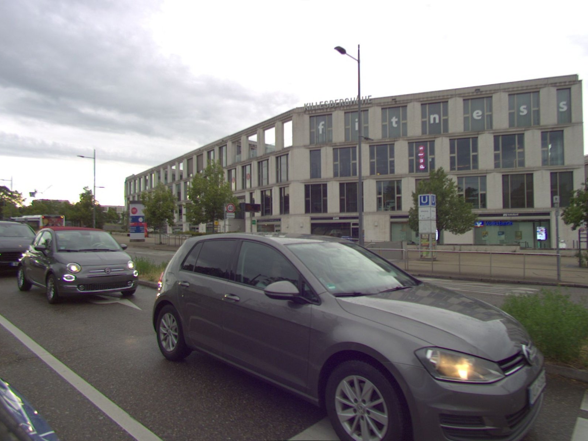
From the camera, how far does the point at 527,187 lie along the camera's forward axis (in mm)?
35532

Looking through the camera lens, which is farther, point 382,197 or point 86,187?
point 86,187

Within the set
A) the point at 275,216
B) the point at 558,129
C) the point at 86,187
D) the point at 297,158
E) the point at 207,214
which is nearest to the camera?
the point at 207,214

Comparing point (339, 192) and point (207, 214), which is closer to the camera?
point (207, 214)

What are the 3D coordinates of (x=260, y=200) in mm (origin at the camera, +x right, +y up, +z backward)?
(-4416, 2612, -49450)

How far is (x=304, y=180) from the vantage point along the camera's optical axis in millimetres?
43060

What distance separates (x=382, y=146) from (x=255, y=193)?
18257 millimetres

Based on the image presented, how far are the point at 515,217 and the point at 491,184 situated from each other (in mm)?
3890

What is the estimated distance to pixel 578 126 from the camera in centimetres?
3374

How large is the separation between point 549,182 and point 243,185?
37302mm

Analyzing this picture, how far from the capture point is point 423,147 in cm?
3912

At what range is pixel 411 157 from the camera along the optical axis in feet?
129

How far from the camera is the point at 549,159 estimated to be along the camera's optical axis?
114 feet

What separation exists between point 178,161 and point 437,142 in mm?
50493

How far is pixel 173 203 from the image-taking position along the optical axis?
33.7m

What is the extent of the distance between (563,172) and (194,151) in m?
54.5

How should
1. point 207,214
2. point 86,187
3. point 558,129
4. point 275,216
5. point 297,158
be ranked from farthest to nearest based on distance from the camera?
point 86,187, point 275,216, point 297,158, point 558,129, point 207,214

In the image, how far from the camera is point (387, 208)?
132ft

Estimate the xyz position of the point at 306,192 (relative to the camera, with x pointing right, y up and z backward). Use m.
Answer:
(1.59, 3.37, -45.24)

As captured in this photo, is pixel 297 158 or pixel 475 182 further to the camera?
pixel 297 158

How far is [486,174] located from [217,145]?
3930 cm

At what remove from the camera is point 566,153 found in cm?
3419

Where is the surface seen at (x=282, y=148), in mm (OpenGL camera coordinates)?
(-1435, 8754, -45819)
